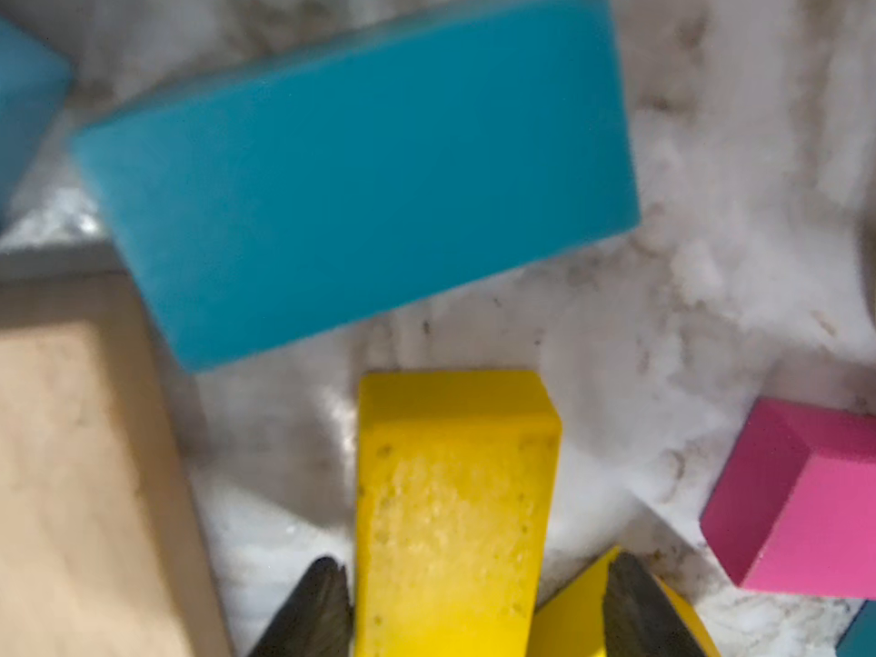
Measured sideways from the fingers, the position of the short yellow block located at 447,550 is 0.5cm left.
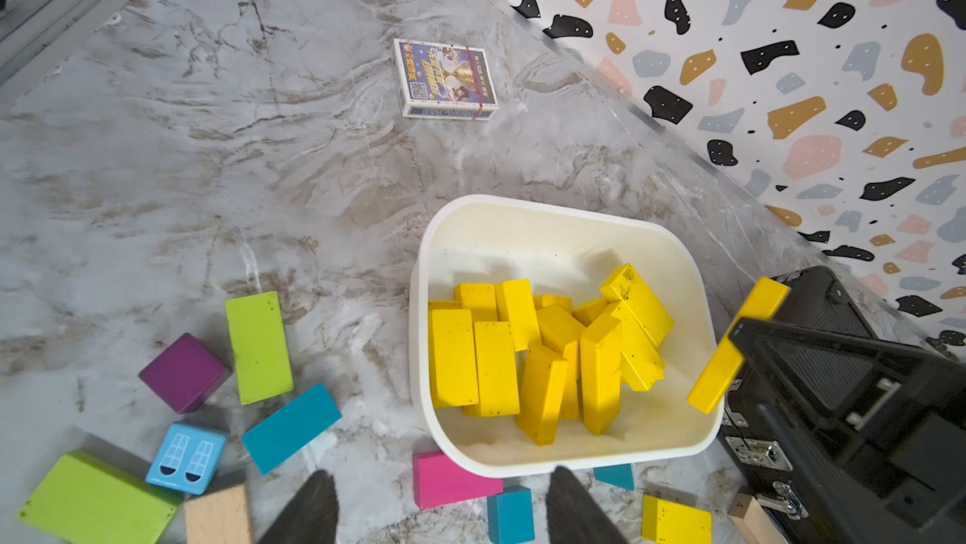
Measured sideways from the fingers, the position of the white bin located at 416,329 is 1.5cm left.
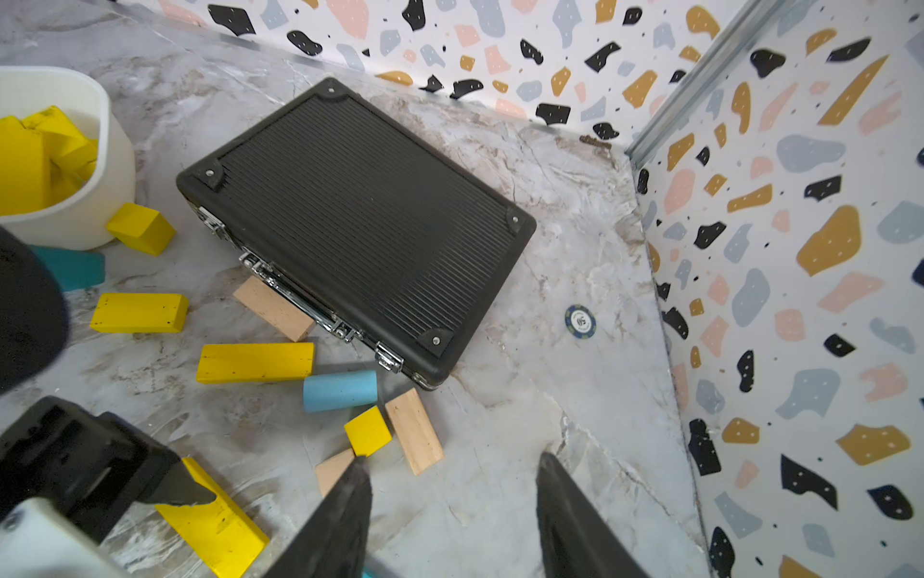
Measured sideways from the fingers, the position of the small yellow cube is 7.3cm left.
